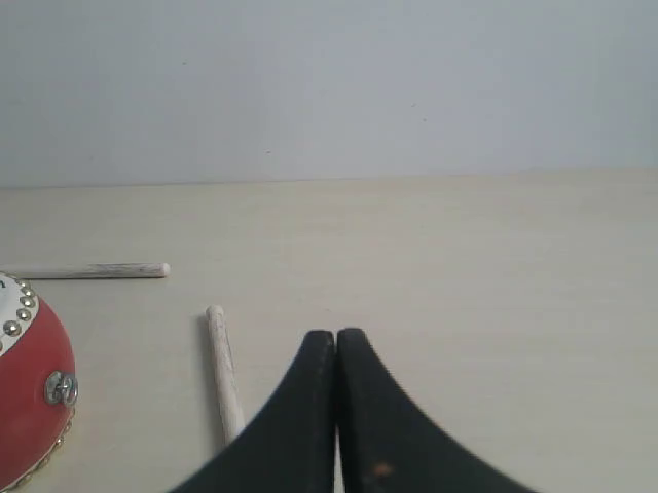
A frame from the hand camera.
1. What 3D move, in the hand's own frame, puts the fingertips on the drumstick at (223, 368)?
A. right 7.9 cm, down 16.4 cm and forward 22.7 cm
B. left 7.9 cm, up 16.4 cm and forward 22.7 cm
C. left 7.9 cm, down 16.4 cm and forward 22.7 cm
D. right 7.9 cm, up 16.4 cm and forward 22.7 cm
C
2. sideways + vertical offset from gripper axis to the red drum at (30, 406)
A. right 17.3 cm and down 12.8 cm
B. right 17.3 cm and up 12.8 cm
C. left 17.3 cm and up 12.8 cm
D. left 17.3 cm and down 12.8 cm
D
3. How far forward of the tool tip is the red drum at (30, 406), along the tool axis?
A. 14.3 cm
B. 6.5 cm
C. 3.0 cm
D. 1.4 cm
A
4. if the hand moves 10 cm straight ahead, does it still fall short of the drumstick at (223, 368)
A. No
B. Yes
B
